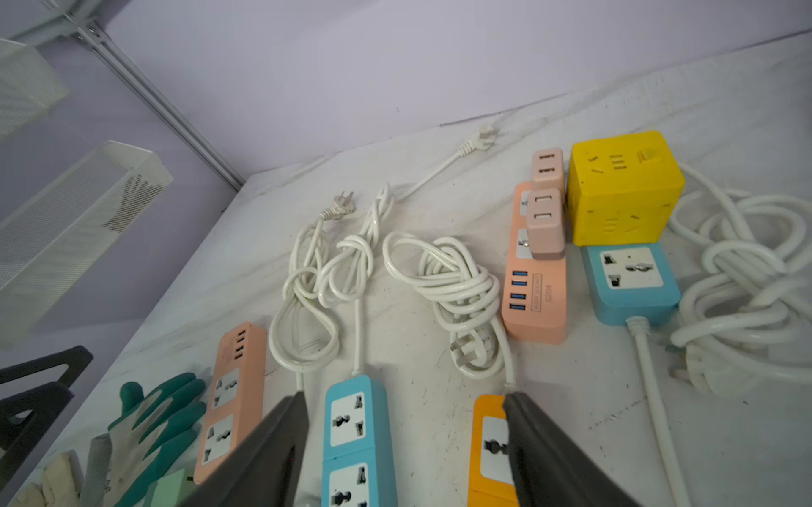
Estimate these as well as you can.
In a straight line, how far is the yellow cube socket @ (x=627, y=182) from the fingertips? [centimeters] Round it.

22

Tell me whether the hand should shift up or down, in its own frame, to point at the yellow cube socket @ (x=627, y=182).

up

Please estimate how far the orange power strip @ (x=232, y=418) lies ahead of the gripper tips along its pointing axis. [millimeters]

130

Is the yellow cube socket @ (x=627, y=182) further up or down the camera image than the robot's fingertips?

up

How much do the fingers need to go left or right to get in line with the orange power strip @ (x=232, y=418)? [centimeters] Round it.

18 to the left

